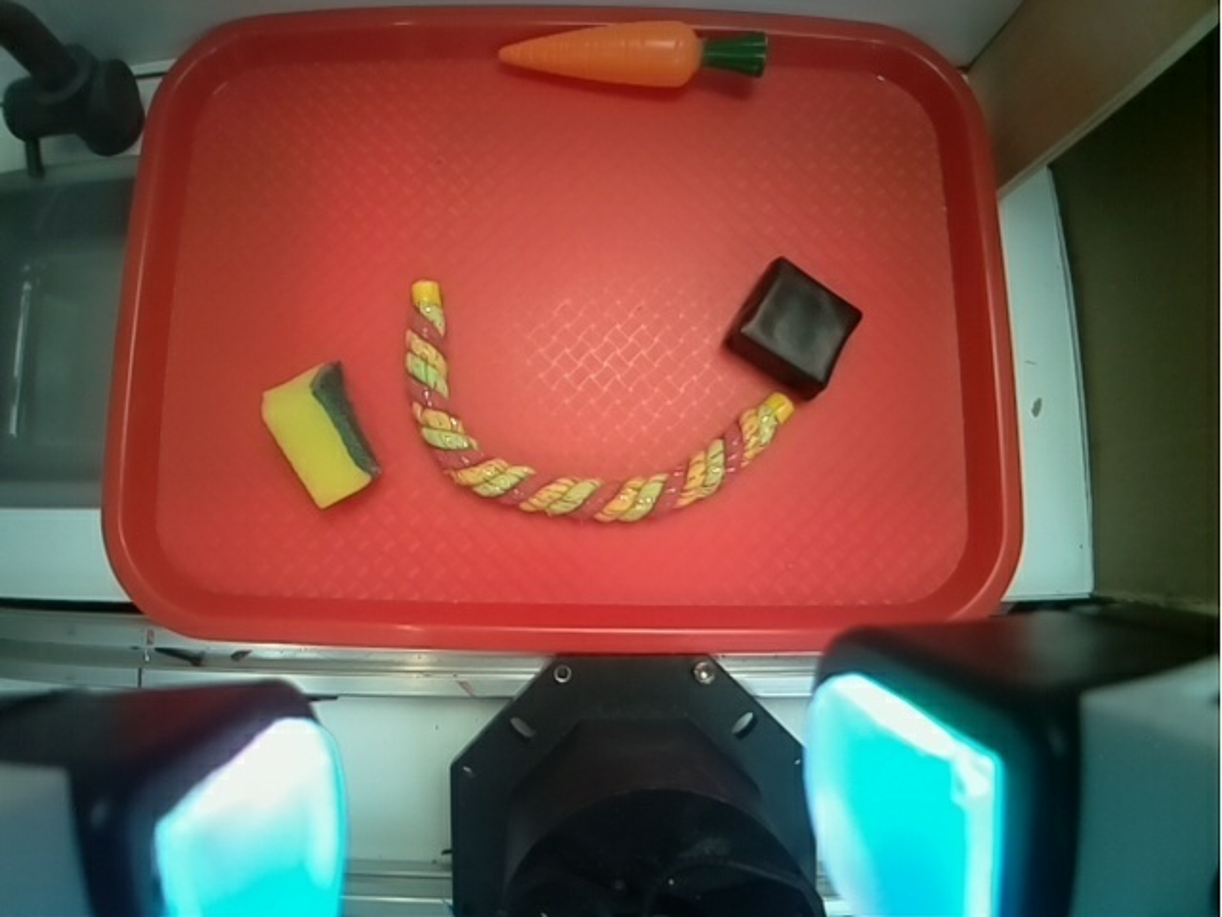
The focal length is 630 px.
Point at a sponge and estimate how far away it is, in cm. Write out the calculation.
Location: (321, 432)
Edges: (295, 379), (352, 493)
Size in pixels = √((352 - 295)² + (493 - 379)²) = 127 px
Physical size ≈ 5.3 cm
Distance from the camera = focal length × physical size / size in pixels = 630 × 5.3 / 127 = 26.3 cm
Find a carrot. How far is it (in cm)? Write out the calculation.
Location: (631, 50)
Edges: (499, 54), (764, 54)
Size in pixels = 764 - 499 = 265 px
Physical size ≈ 12.9 cm
Distance from the camera = focal length × physical size / size in pixels = 630 × 12.9 / 265 = 30.7 cm
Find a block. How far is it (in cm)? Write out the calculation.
Location: (793, 325)
Edges: (747, 298), (836, 357)
Size in pixels = √((836 - 747)² + (357 - 298)²) = 107 px
Physical size ≈ 4.7 cm
Distance from the camera = focal length × physical size / size in pixels = 630 × 4.7 / 107 = 27.7 cm
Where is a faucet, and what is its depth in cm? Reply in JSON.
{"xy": [67, 98], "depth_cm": 27.6}
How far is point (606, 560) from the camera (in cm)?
28.3
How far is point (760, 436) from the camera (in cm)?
28.0
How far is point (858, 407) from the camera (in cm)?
29.3
